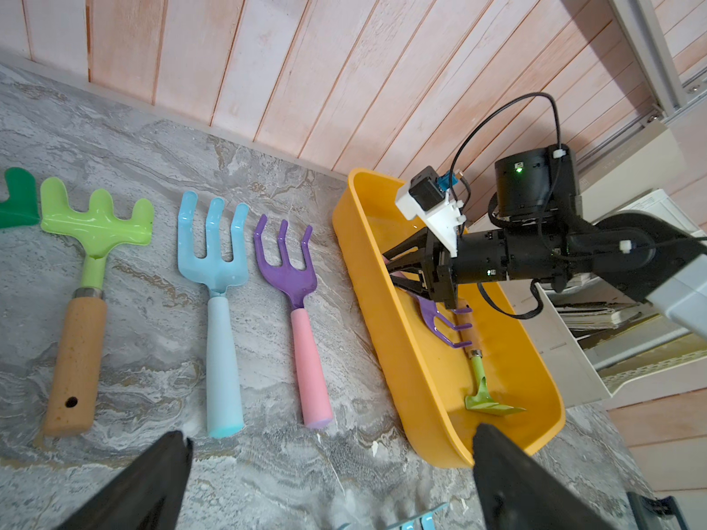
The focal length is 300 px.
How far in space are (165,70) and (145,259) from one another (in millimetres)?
242

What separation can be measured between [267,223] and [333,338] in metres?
0.149

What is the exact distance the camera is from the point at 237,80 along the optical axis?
0.379 meters

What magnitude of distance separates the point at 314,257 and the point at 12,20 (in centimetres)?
37.7

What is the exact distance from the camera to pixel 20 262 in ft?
0.629

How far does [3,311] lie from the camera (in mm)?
174

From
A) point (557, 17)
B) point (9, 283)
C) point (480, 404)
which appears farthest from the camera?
point (557, 17)

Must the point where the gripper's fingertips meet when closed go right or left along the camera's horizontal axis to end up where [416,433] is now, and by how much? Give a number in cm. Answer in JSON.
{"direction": "right", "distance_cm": 6.8}

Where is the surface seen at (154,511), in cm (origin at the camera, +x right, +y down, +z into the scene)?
(-5.3, 6.2, 7.4)

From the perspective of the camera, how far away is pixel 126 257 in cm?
23.7

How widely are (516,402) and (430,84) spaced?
450mm

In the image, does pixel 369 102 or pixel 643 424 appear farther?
pixel 643 424

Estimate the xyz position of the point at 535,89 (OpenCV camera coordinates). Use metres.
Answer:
(0.308, -0.281, 0.542)

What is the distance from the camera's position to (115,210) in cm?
25.0

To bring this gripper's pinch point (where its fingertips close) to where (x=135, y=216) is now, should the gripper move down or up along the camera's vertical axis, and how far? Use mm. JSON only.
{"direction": "up", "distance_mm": 91}

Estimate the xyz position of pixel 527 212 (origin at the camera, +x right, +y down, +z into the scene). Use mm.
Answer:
(168, -48, 306)

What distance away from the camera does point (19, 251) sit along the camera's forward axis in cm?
19.5

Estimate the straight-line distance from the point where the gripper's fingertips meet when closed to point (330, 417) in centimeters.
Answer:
17.0

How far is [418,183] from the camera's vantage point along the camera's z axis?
0.294 metres

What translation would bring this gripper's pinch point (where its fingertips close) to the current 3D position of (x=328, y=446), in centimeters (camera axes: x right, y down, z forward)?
(-1.5, 9.7, 16.3)

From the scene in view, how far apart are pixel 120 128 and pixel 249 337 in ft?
0.828

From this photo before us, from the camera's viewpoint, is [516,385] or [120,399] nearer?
[120,399]

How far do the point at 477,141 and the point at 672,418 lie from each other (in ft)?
1.985

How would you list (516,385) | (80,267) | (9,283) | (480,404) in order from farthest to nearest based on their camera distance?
(516,385)
(480,404)
(80,267)
(9,283)

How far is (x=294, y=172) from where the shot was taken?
0.433 meters

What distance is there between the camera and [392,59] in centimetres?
42.5

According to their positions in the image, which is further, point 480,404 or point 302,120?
point 302,120
